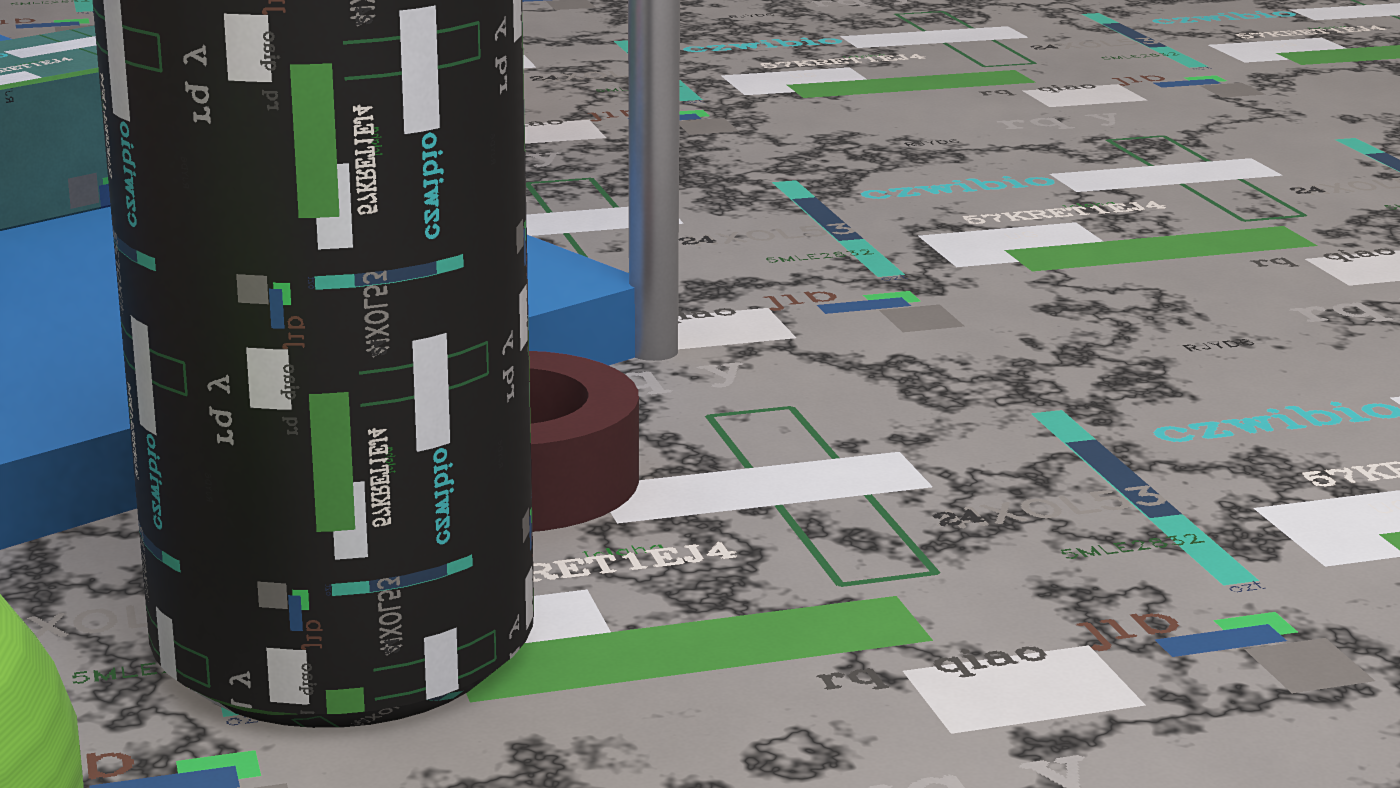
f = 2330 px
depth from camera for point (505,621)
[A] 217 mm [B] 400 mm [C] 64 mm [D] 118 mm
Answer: [B]
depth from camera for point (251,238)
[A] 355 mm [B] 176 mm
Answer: [A]
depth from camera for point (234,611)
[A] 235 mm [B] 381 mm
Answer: [B]
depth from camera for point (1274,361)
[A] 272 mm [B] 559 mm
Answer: [B]
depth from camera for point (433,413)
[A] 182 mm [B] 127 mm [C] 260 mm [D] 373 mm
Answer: [D]
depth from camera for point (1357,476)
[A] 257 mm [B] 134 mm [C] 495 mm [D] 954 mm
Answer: [C]
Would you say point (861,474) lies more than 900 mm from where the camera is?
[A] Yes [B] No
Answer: [B]
